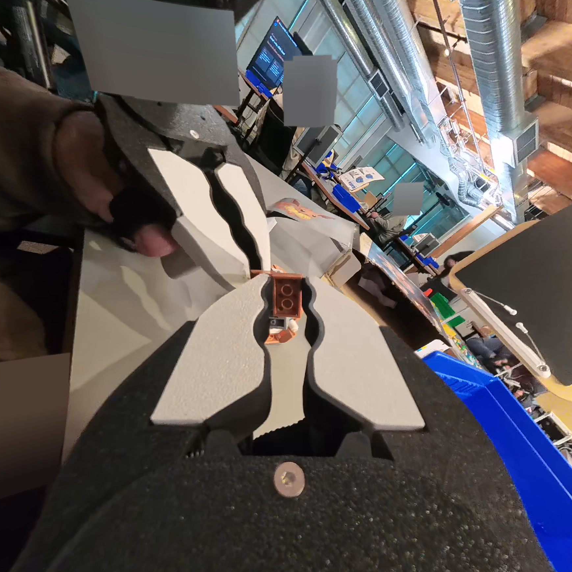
how far away is the spot at pixel (472, 430) from the camera in this shot
Reply in plain English. Answer: The camera is 6.2 cm from the spot at pixel (472, 430).
Estimate, in the real 3D scene, the distance from the spot at pixel (389, 301) to the spot at pixel (235, 183). Reply in plain English. Answer: Close to 54.0 cm.
If you measured straight from the spot at pixel (569, 328) to the spot at pixel (534, 321) with a ruler, what would you get? Reply in plain English. Answer: roughly 5.0 cm
Give me the depth of the spot at pixel (569, 328). Reply in plain English. Answer: Close to 48.8 cm.
How far off is the spot at pixel (534, 321) from whoever took this picture? Reply in plain English. Answer: 51.7 cm or so.
Find the distance between the spot at pixel (387, 235) and the camera. Reply in plain English. Answer: About 388.8 cm.
Let me know whether the spot at pixel (235, 183) is farther from the camera than 40 cm. Return a boolean. Answer: False
